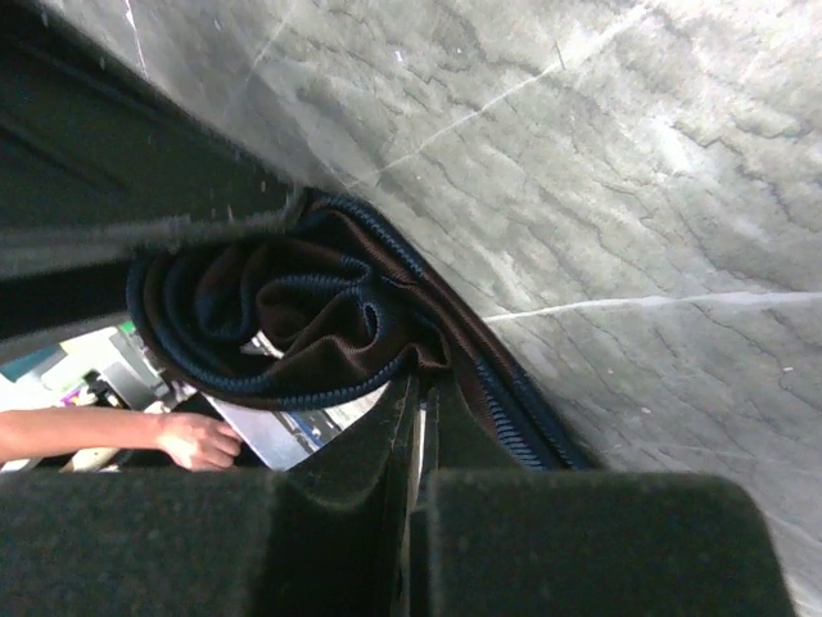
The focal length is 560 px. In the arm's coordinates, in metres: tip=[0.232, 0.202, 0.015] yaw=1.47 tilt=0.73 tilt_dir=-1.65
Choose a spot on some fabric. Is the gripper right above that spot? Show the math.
Fabric: at (332, 286)
Spot straight below the gripper: (450, 354)
Gap right in the picture ≈ -0.026 m
Gap up in the picture ≈ 0.022 m
Picture right, in the arm's axes = (cos(yaw), sin(yaw)) = (cos(1.47), sin(1.47)) = (0.101, 0.995)
Picture up, in the arm's axes = (-sin(yaw), cos(yaw)) = (-0.995, 0.101)
Move = gap right · picture right + gap up · picture up = -0.026 · (0.101, 0.995) + 0.022 · (-0.995, 0.101) = (-0.025, -0.024) m
Target = tip + move = (0.232, 0.202) + (-0.025, -0.024) = (0.207, 0.178) m
Length of the move = √((-0.025)² + (-0.024)²) = 0.035 m
Lined up (within 0.02 m)? 0.035 ≥ 0.02, so no
